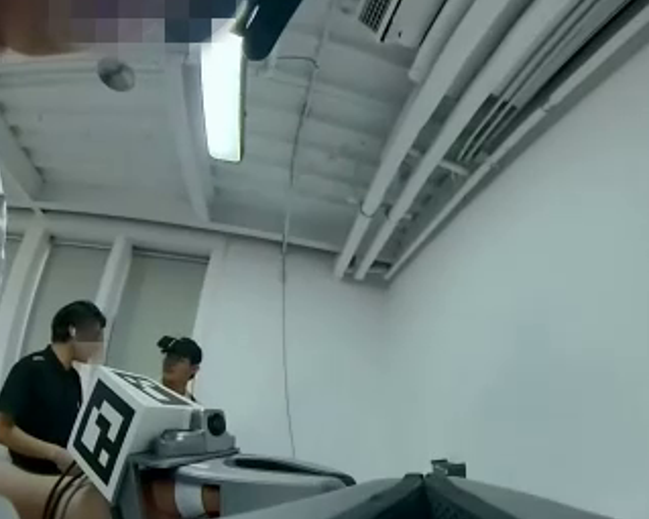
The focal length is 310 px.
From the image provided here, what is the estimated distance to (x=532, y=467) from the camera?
0.718 m

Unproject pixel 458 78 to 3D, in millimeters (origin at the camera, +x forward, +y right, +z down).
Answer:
(1144, 504, -782)

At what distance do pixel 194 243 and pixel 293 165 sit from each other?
113.2 cm

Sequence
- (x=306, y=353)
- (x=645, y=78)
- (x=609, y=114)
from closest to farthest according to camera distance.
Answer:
(x=645, y=78) → (x=609, y=114) → (x=306, y=353)

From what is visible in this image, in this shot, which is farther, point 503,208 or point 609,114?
point 503,208

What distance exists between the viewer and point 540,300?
0.912 meters

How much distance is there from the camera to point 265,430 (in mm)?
1998

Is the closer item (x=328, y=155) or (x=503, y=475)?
(x=503, y=475)

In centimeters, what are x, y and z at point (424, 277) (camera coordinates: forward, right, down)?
(198.6, 65.8, 11.2)

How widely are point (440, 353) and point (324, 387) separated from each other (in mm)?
1015

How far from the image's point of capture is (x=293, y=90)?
1.690 meters

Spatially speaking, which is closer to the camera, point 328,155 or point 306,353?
point 328,155

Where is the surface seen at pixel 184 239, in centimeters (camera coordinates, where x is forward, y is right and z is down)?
(266.2, -118.0, -18.9)

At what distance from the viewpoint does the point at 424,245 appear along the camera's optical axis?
210.4 centimetres

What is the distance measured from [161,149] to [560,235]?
2.407 metres

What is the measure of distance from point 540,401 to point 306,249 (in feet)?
7.522

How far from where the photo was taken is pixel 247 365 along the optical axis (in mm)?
2227

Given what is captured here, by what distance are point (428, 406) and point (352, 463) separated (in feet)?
2.701

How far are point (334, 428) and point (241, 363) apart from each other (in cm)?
83.0

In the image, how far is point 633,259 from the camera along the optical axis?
0.573 m

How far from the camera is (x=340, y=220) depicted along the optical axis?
259.7cm

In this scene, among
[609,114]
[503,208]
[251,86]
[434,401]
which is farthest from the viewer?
[251,86]

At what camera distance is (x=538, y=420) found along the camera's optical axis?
0.761 meters
